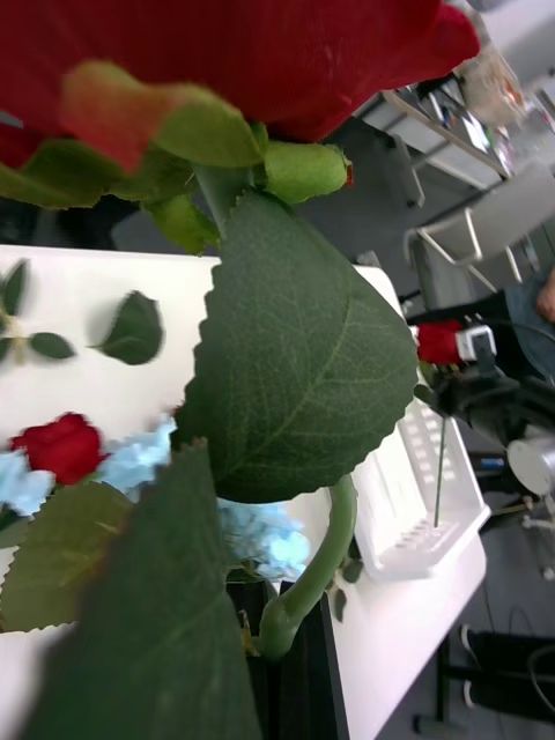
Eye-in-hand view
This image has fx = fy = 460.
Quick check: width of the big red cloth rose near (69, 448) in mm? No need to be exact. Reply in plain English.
57 mm or so.

